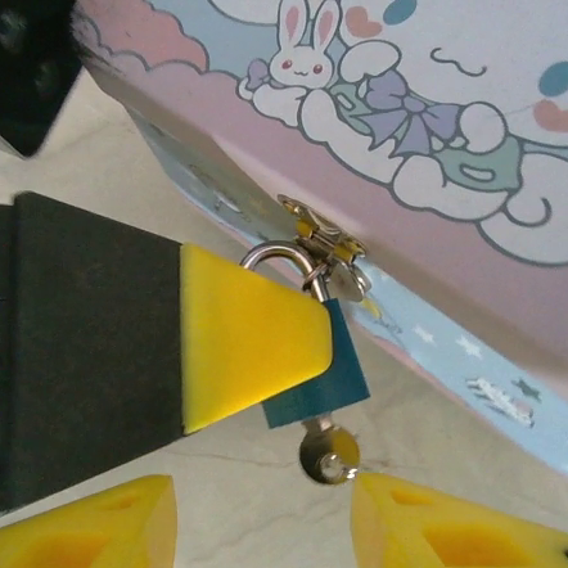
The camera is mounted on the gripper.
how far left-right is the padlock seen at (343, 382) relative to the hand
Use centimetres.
Right by 1.9 cm
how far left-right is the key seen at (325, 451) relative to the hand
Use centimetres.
Right by 1.5 cm
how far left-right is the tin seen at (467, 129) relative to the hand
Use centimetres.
Right by 3.7 cm
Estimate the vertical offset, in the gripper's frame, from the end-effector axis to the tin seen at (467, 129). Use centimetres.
Up by 6.2 cm
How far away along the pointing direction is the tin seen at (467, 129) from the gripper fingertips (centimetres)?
Approx. 2.8 cm
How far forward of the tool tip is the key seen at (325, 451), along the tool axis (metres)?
Approx. 0.021 m
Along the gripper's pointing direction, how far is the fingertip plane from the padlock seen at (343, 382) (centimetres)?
Approx. 2.9 cm
